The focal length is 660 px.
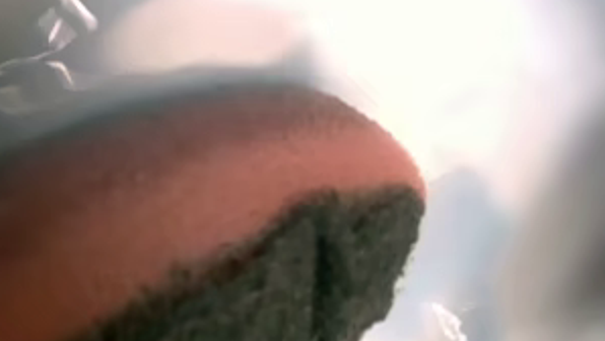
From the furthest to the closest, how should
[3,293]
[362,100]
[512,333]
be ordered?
[512,333] > [362,100] > [3,293]

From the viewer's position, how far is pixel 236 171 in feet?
0.271

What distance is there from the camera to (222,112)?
0.279 feet

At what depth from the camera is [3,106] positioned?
7.3 centimetres

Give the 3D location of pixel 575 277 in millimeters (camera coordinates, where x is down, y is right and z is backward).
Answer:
(20, 48, -123)

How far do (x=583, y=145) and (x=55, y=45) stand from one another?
0.084 m

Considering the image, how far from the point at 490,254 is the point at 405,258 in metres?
0.020

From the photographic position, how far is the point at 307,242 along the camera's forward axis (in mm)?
87

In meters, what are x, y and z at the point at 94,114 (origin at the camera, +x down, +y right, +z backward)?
(-0.007, -0.025, -0.079)

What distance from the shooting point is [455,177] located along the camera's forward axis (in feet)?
0.353

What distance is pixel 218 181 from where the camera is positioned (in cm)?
8.1

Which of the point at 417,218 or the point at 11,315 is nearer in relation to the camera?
the point at 11,315

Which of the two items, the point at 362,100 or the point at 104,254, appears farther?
the point at 362,100

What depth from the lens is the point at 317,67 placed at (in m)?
0.093

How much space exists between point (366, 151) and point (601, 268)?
2.28 inches

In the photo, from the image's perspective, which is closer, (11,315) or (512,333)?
(11,315)

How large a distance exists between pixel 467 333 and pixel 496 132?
0.036 m

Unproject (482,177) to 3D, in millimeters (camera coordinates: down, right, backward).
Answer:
(1, 28, -109)

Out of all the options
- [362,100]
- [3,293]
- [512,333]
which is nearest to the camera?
[3,293]

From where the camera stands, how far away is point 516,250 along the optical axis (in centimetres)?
11.7

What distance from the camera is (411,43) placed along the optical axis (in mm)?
96

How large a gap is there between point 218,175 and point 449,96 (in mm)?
39
